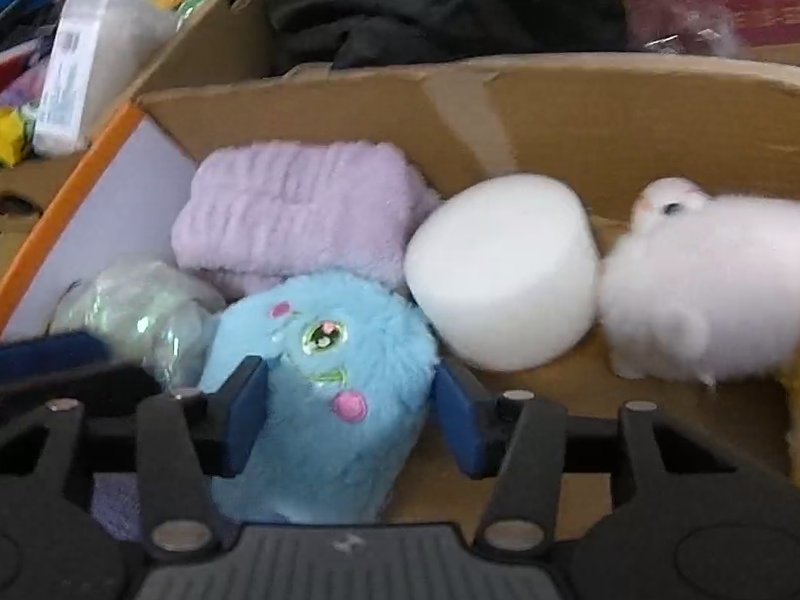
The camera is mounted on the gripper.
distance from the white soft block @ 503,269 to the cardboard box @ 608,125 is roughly 58 mm
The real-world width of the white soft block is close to 54 mm.
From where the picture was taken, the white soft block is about 159 mm away.
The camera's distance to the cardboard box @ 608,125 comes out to 163 mm.
